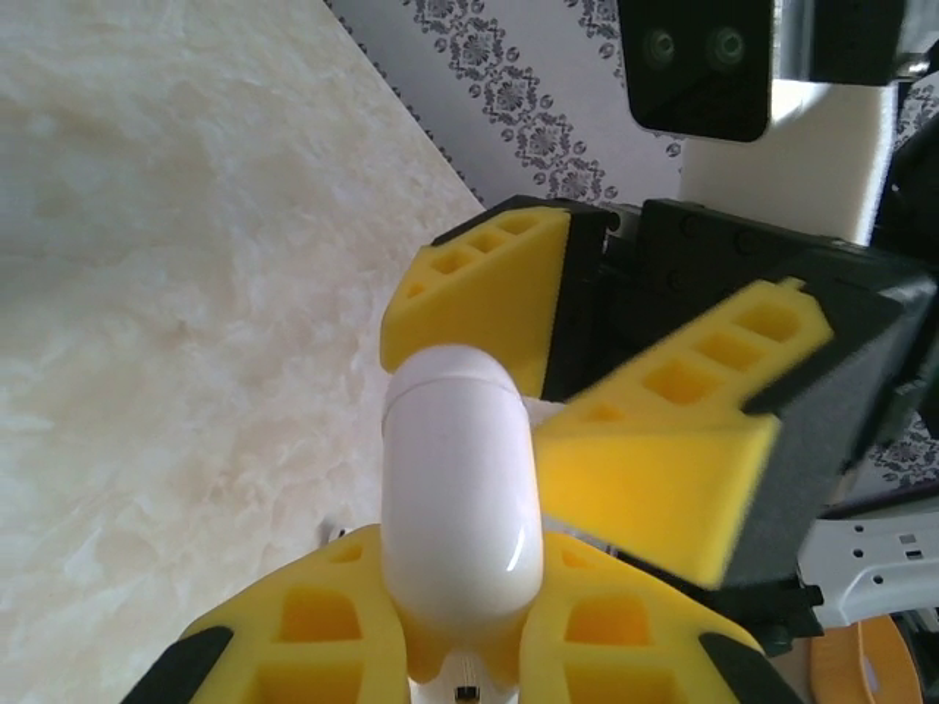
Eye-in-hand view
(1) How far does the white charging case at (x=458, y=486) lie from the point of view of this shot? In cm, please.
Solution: 6.8
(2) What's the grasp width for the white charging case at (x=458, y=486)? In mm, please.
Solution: 19
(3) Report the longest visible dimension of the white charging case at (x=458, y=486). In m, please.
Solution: 0.039
